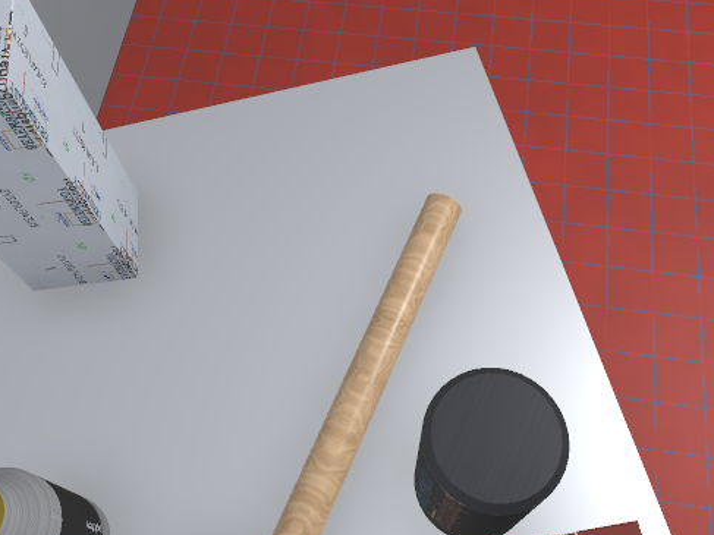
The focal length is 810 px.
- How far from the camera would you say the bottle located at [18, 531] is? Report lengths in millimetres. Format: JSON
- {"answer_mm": 370}
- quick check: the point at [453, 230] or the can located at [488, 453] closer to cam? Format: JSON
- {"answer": "can located at [488, 453]"}
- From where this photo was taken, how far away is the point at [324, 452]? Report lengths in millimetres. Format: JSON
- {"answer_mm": 460}
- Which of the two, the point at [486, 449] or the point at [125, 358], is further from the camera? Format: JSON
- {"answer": "point at [125, 358]"}
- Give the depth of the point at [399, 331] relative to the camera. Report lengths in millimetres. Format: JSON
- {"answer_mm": 491}
